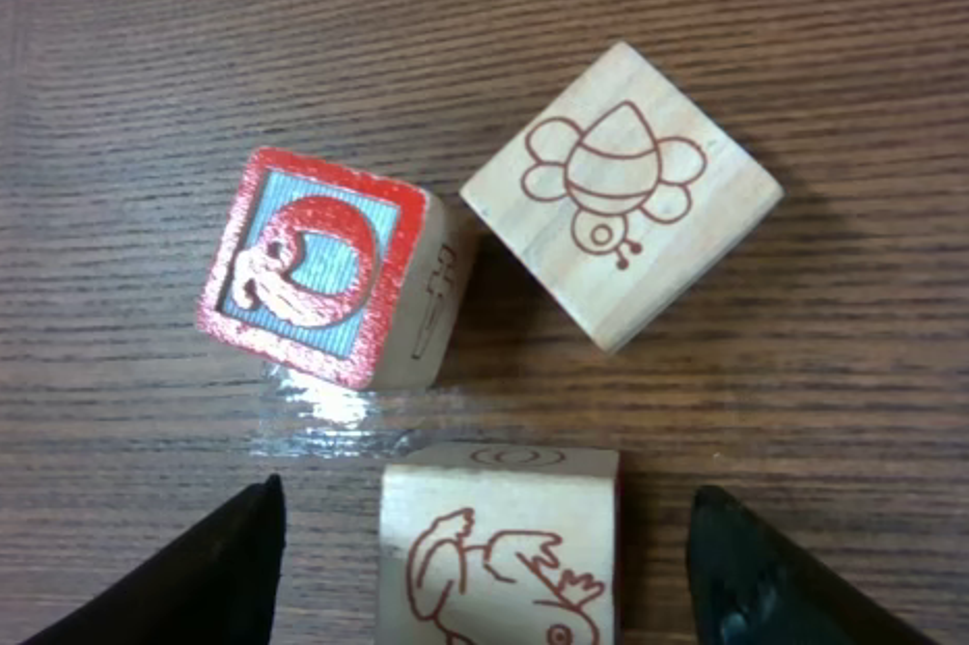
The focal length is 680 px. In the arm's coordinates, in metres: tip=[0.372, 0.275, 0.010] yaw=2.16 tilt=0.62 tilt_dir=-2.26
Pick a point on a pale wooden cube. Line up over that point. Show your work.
Pale wooden cube: pixel (623, 191)
Going straight down, the gripper lands at: (483, 517)
Gap right in the picture ≈ 0.020 m
Gap up in the picture ≈ 0.043 m
Picture right, in the arm's axes = (cos(yaw), sin(yaw)) = (cos(2.16), sin(2.16)) = (-0.556, 0.831)
Picture up, in the arm's axes = (-sin(yaw), cos(yaw)) = (-0.831, -0.556)
Move = gap right * picture right + gap up * picture up = 0.020 * (-0.556, 0.831) + 0.043 * (-0.831, -0.556) = (-0.047, -0.007) m
New position = tip + move = (0.372, 0.275) + (-0.047, -0.007) = (0.325, 0.268) m
Length of the move = sqrt((-0.047)^2 + (-0.007)^2) = 0.048 m
Lined up already (within 0.02 m)? 0.048 >= 0.02, so no
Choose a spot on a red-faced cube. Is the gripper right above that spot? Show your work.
Red-faced cube: pixel (333, 293)
Going straight down, the gripper lands at: (483, 517)
Gap right in the picture ≈ -0.020 m
Gap up in the picture ≈ 0.031 m
Picture right, in the arm's axes = (cos(yaw), sin(yaw)) = (cos(2.16), sin(2.16)) = (-0.556, 0.831)
Picture up, in the arm's axes = (-sin(yaw), cos(yaw)) = (-0.831, -0.556)
Move = gap right * picture right + gap up * picture up = -0.020 * (-0.556, 0.831) + 0.031 * (-0.831, -0.556) = (-0.015, -0.034) m
New position = tip + move = (0.372, 0.275) + (-0.015, -0.034) = (0.357, 0.241) m
Length of the move = sqrt((-0.015)^2 + (-0.034)^2) = 0.037 m
Lined up (within 0.02 m)? 0.037 >= 0.02, so no
